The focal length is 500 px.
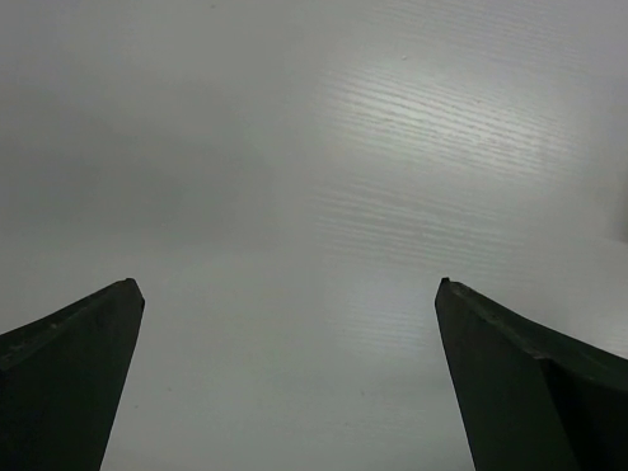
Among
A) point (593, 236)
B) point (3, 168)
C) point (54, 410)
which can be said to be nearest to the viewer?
point (54, 410)

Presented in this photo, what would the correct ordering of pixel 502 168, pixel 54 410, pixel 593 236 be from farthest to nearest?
1. pixel 593 236
2. pixel 502 168
3. pixel 54 410

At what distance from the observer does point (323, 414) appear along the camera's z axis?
1.230 feet

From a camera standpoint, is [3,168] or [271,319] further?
[271,319]

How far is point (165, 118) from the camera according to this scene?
29.7 centimetres

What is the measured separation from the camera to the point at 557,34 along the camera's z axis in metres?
0.311

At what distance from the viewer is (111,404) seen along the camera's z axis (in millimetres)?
127

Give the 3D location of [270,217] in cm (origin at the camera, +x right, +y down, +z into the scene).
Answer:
(-2.8, -1.2, 32.3)

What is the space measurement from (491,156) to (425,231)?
0.066m

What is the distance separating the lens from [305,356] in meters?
0.358

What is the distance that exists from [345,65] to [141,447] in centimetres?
30.4

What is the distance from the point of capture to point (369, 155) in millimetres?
319

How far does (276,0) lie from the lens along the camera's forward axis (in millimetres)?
284

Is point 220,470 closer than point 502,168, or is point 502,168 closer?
point 502,168

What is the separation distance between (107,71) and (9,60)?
54 millimetres

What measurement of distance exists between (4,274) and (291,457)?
9.52 inches

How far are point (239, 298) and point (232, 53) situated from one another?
157mm

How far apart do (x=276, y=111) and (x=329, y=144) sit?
0.128 ft

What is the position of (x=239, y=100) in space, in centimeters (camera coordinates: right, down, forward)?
(-4.5, -8.1, 29.9)

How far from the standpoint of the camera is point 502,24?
304 mm

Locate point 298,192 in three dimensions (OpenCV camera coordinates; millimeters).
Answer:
(-10, -28, 321)

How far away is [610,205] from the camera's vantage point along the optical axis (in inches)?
13.85

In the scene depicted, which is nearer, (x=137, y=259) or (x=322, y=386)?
(x=137, y=259)
